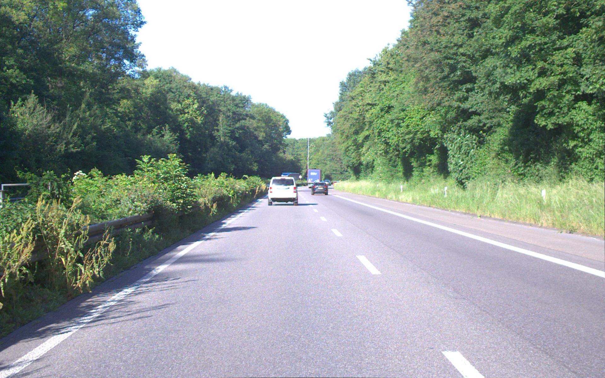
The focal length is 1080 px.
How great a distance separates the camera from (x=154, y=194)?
2468 cm

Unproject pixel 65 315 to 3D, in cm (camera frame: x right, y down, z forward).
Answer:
(-266, 147, 1223)

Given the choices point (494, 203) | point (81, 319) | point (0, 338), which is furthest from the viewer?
point (494, 203)

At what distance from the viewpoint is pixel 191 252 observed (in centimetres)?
2340

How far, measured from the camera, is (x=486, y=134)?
67.6 metres

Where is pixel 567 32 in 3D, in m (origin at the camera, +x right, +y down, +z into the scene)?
(11.02, -6.25, 44.51)

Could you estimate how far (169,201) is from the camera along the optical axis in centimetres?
2518

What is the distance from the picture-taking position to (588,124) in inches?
1622

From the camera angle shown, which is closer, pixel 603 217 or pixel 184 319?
pixel 184 319

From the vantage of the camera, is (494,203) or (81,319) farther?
(494,203)

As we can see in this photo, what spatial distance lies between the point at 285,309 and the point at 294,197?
169 feet

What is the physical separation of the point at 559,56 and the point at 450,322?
31.8 meters

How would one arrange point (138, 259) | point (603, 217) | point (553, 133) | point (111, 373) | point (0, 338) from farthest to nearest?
point (553, 133), point (603, 217), point (138, 259), point (0, 338), point (111, 373)

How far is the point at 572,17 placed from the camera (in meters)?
41.2

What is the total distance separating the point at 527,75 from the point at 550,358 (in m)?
34.1

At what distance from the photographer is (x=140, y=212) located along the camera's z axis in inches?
902

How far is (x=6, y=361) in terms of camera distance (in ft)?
30.1

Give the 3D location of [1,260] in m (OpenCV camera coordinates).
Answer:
(-3.06, 0.77, 11.04)

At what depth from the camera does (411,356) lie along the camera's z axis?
31.7 feet

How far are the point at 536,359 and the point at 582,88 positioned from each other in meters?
33.9

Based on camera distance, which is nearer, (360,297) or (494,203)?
(360,297)

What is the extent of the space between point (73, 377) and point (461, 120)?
58.8m

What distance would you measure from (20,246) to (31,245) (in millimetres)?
298
